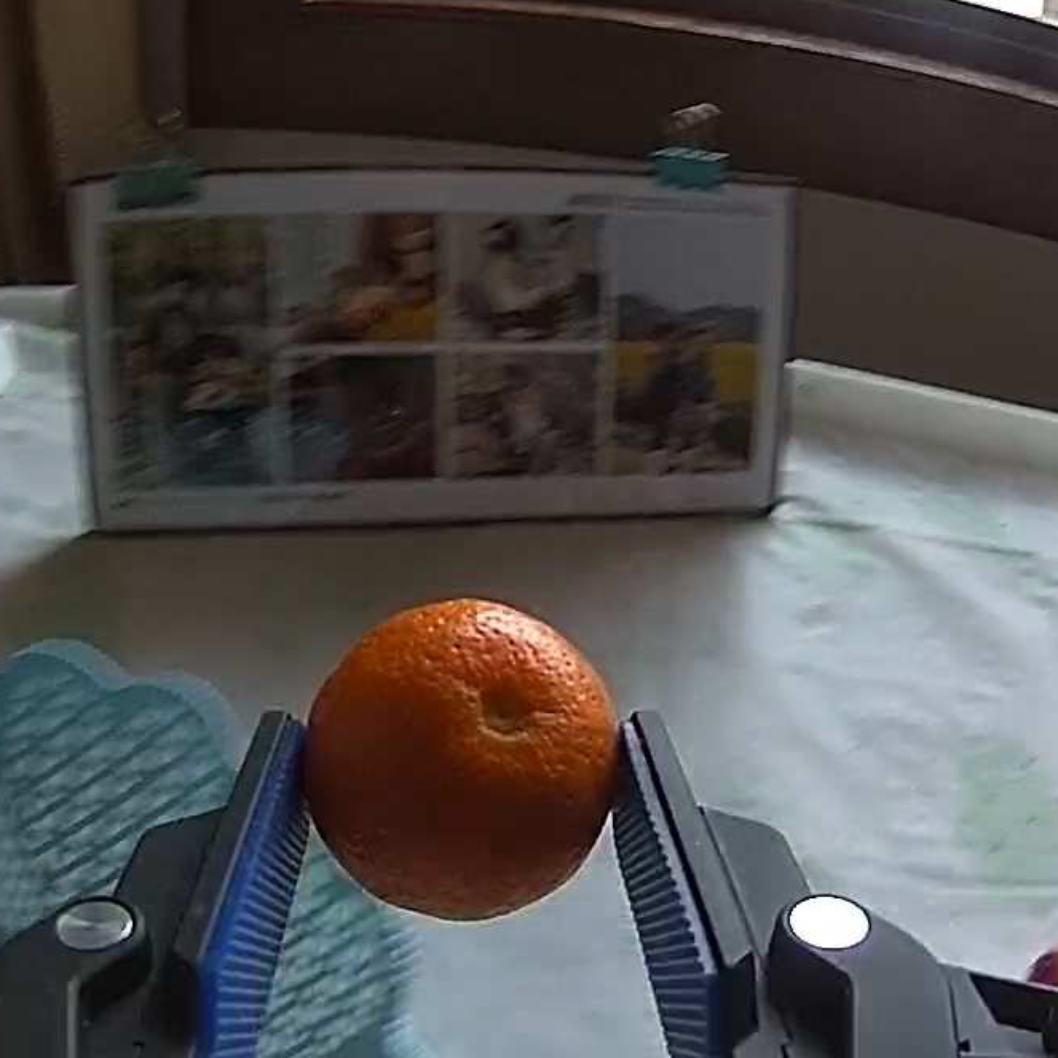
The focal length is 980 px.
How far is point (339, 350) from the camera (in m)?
0.374
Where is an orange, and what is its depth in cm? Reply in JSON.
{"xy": [460, 742], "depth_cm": 10.6}
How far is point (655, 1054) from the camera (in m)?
0.210
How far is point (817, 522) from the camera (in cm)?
40.9
